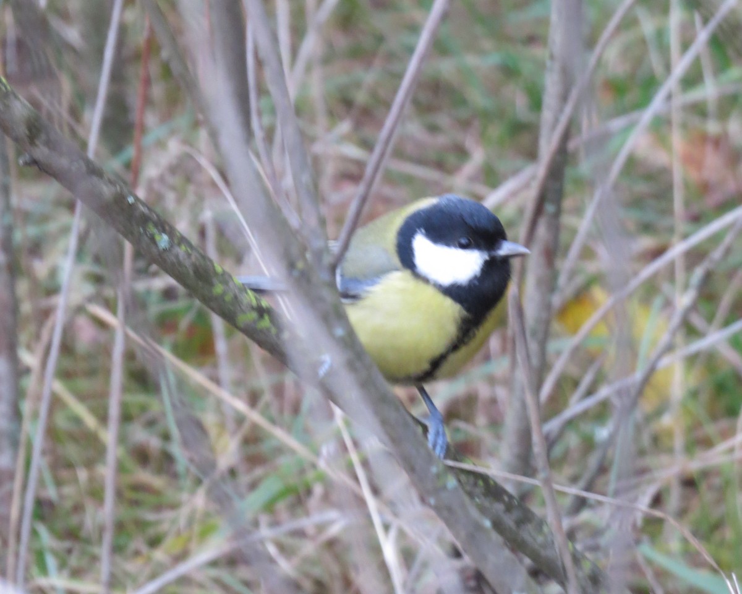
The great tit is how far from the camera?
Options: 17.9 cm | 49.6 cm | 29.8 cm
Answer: 49.6 cm
